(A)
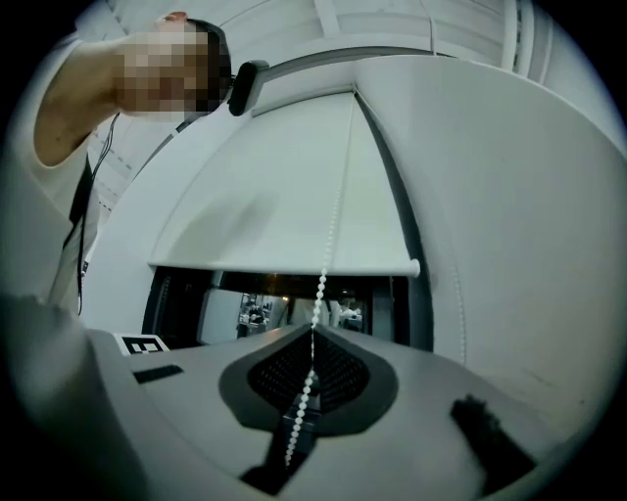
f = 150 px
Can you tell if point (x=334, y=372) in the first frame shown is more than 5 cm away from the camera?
yes
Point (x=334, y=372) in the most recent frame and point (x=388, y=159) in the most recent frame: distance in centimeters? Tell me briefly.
My estimate is 41.2 cm.
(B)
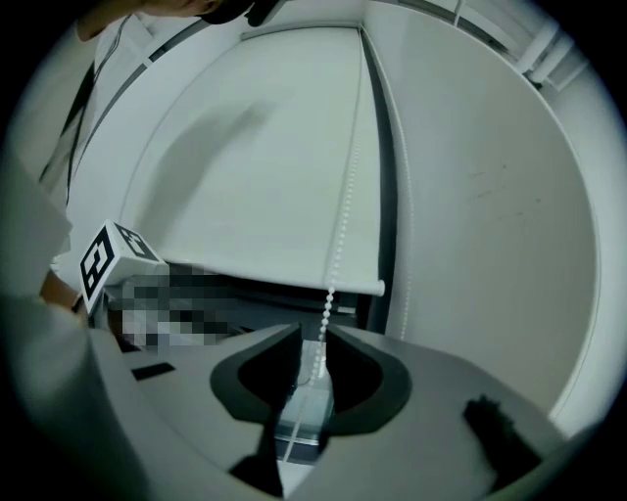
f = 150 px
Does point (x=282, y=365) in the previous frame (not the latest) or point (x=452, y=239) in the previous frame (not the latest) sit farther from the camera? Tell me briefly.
The more distant is point (x=452, y=239) in the previous frame (not the latest).
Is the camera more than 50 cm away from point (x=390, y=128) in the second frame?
no
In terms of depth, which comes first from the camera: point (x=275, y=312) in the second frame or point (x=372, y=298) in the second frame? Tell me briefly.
Point (x=372, y=298) in the second frame is nearer.
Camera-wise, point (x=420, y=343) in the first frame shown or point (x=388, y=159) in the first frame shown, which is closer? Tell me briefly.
Point (x=420, y=343) in the first frame shown is nearer the lens.
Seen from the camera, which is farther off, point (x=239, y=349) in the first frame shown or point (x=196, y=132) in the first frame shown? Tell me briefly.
The more distant is point (x=196, y=132) in the first frame shown.
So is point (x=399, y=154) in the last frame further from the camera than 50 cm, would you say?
no
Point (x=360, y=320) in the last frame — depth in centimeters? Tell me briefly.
Approximately 26.2 cm.
